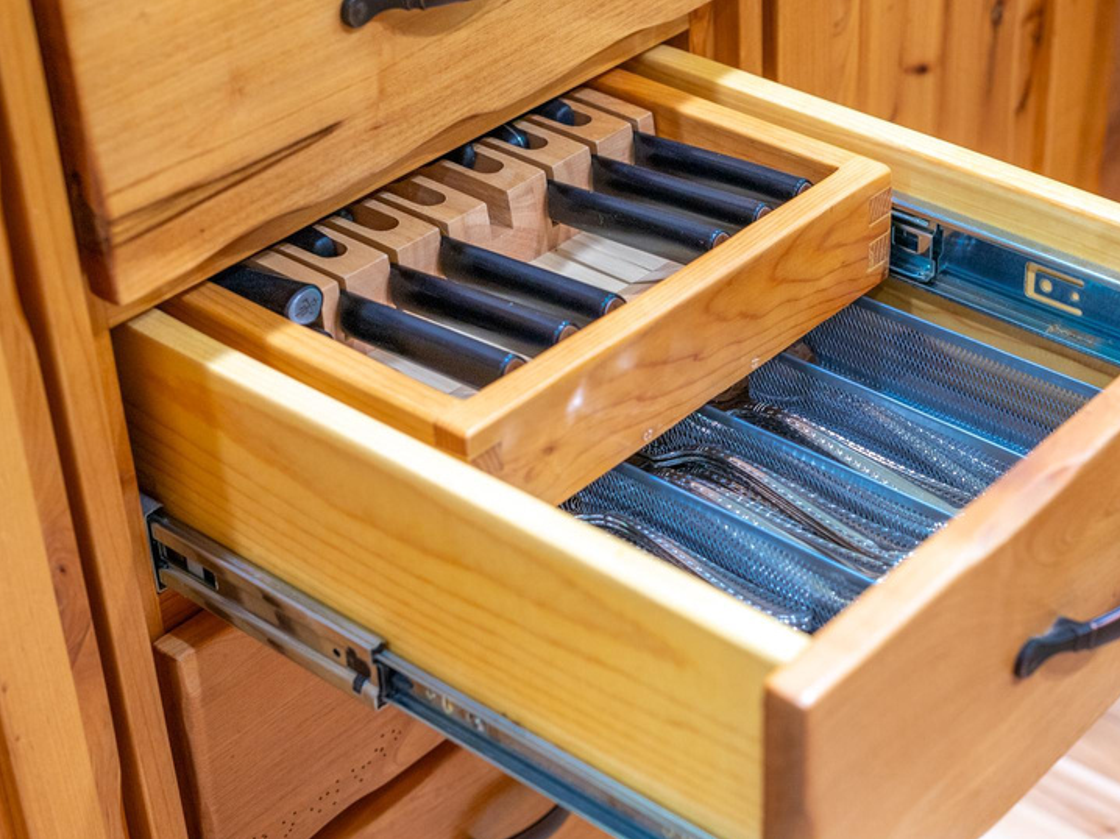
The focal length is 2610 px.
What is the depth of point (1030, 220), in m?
1.455
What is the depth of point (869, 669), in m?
1.122
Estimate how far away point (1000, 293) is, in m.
1.493
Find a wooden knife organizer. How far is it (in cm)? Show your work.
Pixel: (606, 351)
Opposite edges: (172, 312), (888, 230)
Size in the image = √((888 − 172)² + (312 − 230)²) = 721 px
Physical size ≈ 38.3 cm
Depth = focal length × physical size / size in the image = 2610 × 38.3 / 721 = 138.6 cm
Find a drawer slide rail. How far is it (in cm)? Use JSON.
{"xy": [1031, 286], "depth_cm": 147.3}
